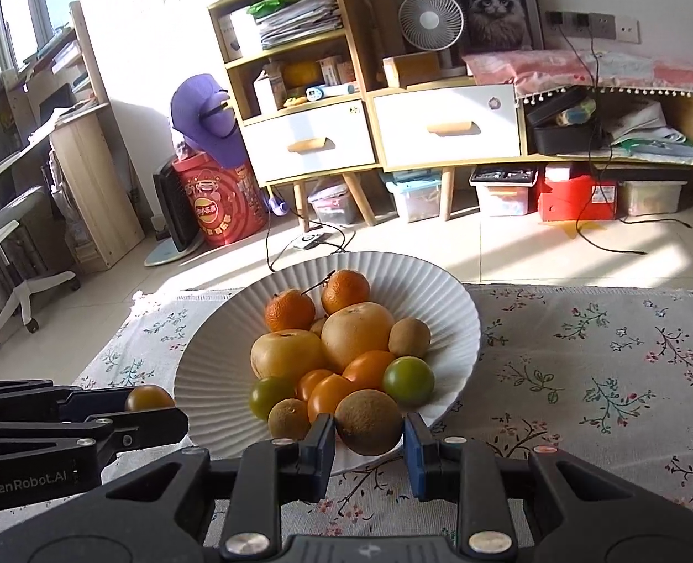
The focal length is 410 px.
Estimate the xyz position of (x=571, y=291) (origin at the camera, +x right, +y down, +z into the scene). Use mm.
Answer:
(178, 4, 292)

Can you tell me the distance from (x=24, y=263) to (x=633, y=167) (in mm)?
2376

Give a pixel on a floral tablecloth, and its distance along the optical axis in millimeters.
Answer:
[648,384], 200 millimeters

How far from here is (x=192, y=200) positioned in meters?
1.322

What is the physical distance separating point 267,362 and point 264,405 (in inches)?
1.20

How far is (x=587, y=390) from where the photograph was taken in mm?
213

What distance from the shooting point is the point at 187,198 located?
1.339 meters

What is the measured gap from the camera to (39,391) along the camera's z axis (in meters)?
0.158

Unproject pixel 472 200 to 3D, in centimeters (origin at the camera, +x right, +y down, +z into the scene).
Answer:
(36.1, -24.1, 114.7)

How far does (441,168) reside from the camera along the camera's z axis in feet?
3.484

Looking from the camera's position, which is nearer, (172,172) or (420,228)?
(420,228)

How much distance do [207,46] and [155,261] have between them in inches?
31.95

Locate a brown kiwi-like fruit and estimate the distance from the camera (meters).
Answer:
(369,421), 0.125 meters

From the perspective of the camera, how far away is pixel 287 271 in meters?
0.342

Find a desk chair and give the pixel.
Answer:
(17, 206)

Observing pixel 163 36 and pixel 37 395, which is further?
pixel 163 36

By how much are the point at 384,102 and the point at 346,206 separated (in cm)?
35.5

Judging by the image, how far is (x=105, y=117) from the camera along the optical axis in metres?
1.494

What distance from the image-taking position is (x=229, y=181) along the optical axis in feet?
4.237
